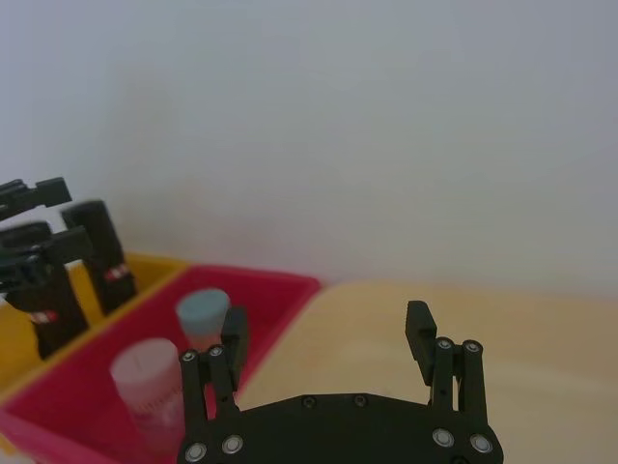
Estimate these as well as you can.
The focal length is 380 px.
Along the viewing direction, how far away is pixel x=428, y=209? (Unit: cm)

about 33.6 cm

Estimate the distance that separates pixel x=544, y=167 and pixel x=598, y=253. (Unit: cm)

about 7.9 cm

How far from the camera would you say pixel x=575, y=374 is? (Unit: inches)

about 12.1 in

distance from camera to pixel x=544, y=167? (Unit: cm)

about 28.2 cm

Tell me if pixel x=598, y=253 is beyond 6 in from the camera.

yep

